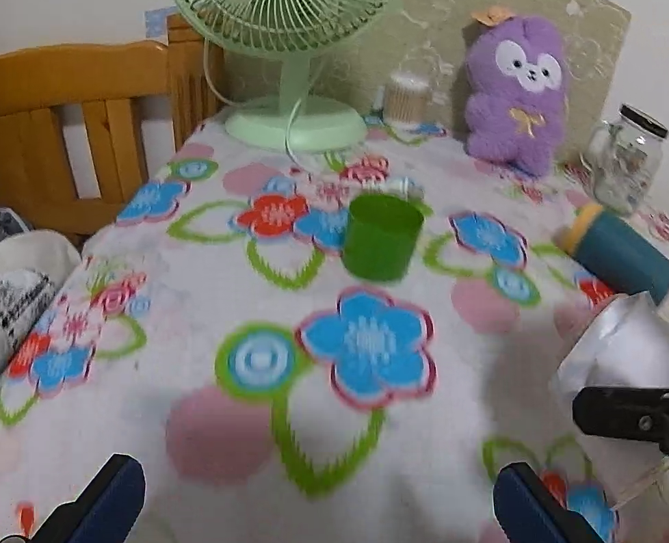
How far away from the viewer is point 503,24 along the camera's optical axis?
1.449ft

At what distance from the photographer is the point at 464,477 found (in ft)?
0.609

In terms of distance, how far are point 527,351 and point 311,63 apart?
40.3 cm

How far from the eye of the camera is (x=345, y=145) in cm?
47.1

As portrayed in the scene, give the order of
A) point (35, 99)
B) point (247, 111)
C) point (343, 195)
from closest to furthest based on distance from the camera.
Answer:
point (343, 195)
point (247, 111)
point (35, 99)

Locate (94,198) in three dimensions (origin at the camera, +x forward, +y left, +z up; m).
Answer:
(0.669, 0.430, 0.148)

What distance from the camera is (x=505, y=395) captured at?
22.7 cm

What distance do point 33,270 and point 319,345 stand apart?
0.417m

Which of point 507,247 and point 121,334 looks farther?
point 507,247

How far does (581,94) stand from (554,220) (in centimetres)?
27.3

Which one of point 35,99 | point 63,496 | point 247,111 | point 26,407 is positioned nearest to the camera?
point 63,496

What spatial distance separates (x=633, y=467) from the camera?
0.117 meters

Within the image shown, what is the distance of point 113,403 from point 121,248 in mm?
142

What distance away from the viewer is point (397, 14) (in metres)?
0.487

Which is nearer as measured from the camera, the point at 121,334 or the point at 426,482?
the point at 426,482

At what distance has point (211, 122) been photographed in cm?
49.7

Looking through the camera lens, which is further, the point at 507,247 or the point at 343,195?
the point at 343,195

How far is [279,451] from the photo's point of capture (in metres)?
0.188

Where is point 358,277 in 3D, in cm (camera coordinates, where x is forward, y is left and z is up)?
(29.4, -1.7, -0.4)

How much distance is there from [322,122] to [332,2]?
16.3 centimetres

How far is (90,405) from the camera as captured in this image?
191mm

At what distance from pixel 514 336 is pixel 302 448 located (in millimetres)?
164

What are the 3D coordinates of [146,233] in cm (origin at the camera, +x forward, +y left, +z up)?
(31.2, 14.8, 3.4)
